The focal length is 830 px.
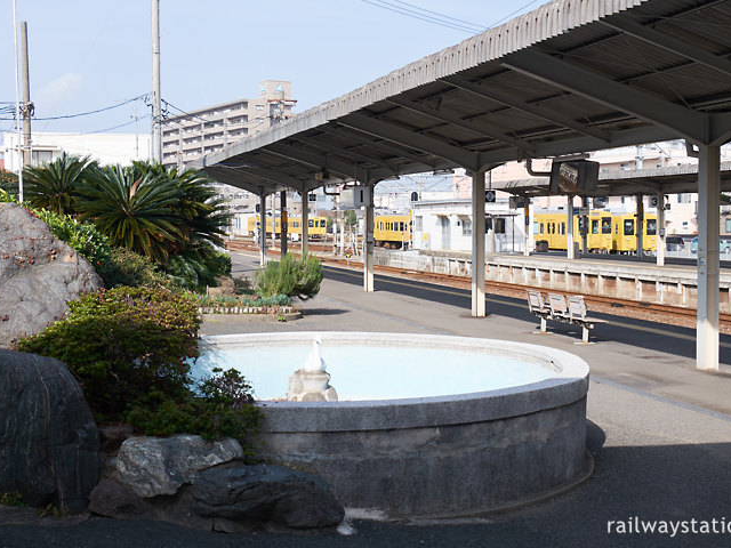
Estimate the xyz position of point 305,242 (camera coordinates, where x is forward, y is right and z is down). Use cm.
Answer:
(3427, -246, -129)

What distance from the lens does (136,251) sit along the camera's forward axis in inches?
664

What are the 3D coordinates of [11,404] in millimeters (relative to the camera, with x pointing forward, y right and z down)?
(6050, -2547, 942)

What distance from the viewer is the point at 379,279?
126 ft

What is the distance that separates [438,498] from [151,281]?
31.5 feet

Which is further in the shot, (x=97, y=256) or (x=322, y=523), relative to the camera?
(x=97, y=256)

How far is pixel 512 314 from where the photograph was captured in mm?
22947

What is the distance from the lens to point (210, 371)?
407 inches

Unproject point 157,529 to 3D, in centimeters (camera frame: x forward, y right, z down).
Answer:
(600, -149, 183)

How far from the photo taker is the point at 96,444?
6299 millimetres

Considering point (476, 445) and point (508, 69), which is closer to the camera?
point (476, 445)

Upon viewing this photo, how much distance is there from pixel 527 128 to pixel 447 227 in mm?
41187

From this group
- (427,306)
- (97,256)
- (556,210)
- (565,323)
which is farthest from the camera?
(556,210)

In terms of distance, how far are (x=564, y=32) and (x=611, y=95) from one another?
106 inches

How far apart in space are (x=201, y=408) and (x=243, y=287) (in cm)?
2132

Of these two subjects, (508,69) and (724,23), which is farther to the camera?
(508,69)

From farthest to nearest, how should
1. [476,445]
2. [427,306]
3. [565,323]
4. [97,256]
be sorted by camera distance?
1. [427,306]
2. [565,323]
3. [97,256]
4. [476,445]

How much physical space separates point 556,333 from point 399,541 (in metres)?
13.0

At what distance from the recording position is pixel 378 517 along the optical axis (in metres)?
6.71

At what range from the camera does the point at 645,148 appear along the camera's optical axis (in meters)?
70.6

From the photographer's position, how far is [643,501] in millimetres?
7305

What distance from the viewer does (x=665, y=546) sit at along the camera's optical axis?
6312 millimetres

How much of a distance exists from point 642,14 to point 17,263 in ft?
26.8
